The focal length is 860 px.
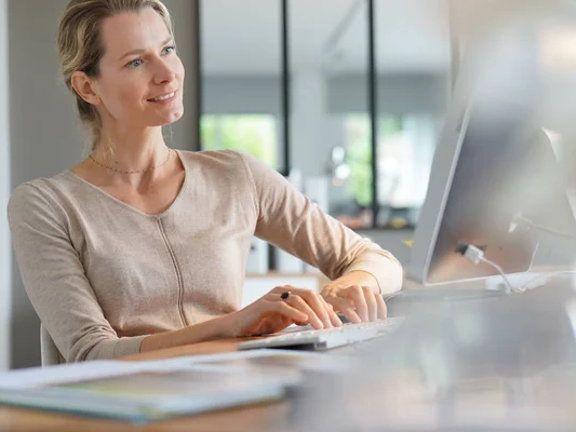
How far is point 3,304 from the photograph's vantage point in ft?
12.2

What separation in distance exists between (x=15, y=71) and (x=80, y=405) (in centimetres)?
351

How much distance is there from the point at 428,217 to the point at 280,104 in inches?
127

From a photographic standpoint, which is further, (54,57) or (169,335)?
(54,57)

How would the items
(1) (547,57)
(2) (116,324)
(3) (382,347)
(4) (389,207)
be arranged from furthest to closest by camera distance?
1. (4) (389,207)
2. (2) (116,324)
3. (1) (547,57)
4. (3) (382,347)

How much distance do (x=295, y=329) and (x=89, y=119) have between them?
2.76ft

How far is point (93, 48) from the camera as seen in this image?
69.2 inches

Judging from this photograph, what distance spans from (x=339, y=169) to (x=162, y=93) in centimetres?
306

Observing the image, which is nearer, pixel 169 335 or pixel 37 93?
pixel 169 335

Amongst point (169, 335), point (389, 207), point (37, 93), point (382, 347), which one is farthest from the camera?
point (389, 207)

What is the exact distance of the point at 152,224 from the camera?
1.62 metres

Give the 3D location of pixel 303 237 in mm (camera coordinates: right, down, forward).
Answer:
(32, 44, 1813)

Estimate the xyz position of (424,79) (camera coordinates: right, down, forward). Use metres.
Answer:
(0.99, -0.99, 6.27)

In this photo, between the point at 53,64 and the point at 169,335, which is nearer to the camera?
the point at 169,335

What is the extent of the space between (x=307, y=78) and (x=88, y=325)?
4.04 meters

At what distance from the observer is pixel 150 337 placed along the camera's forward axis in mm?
1267

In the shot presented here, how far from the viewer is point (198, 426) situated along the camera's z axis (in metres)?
0.50

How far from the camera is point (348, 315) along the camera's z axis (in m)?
1.22

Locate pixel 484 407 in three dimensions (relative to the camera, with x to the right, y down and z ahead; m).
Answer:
(0.11, 0.10, 0.47)

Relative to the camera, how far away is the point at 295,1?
167 inches

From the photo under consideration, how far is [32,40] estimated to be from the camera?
3.81 m

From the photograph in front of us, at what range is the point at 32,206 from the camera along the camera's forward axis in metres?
1.54

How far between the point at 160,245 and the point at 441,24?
1363 millimetres
